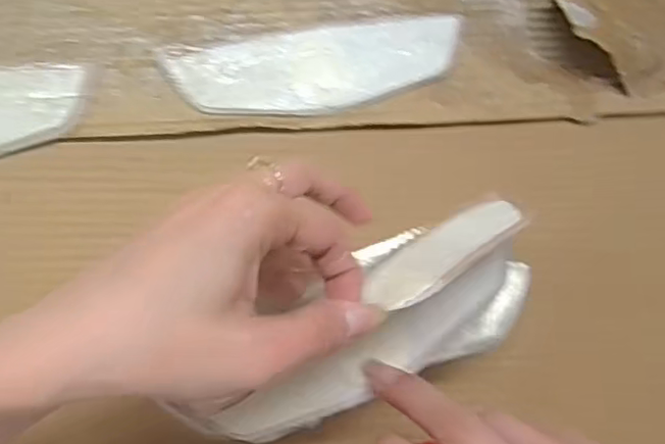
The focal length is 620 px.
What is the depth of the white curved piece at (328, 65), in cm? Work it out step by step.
Opposite edges: (170, 82), (458, 42)
Real size ≈ 16.9 cm
Apparent size = √((458 − 170)² + (82 − 42)²) = 291 px
Distance from the camera = focal length × real size ÷ apparent size = 620 × 16.9 ÷ 291 = 36.0 cm
